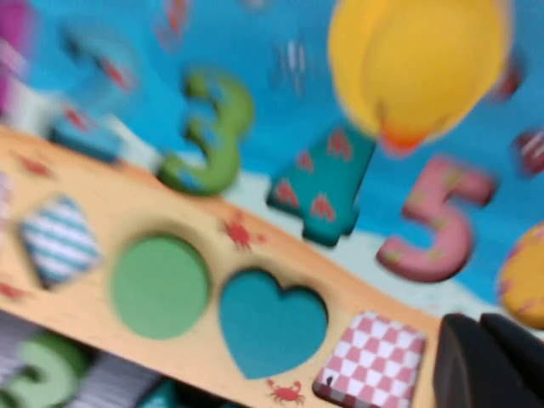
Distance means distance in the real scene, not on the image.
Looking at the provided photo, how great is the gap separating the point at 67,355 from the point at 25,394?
0.083 feet

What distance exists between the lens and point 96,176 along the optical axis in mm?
170

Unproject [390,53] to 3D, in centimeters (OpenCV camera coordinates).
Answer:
(3.6, -4.5, 14.9)

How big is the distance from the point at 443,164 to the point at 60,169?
0.123 m

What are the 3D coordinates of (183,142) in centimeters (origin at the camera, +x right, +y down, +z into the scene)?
(-2.6, -2.2, 16.5)

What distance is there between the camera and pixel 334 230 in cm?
16.7

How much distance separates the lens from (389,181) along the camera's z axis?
0.162 m

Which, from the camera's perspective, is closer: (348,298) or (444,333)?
(444,333)

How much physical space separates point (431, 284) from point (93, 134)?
0.120 meters

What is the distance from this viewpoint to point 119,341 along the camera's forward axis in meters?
0.180

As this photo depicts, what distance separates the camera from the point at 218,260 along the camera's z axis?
170 mm

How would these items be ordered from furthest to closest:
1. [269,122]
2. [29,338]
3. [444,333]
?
1. [29,338]
2. [269,122]
3. [444,333]

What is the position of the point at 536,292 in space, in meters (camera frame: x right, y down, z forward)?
(0.087, 0.027, 0.166)

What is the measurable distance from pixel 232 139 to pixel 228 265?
42 mm

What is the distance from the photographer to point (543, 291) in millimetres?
166

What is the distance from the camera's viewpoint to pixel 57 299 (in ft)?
0.591

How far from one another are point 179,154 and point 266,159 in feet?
0.092

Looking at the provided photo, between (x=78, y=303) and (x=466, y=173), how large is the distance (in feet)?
0.444

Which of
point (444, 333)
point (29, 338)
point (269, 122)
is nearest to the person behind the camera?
point (444, 333)

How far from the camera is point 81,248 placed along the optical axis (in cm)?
17.6

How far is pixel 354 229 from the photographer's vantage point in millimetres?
165

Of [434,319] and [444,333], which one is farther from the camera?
[434,319]

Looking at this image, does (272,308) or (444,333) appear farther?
(272,308)
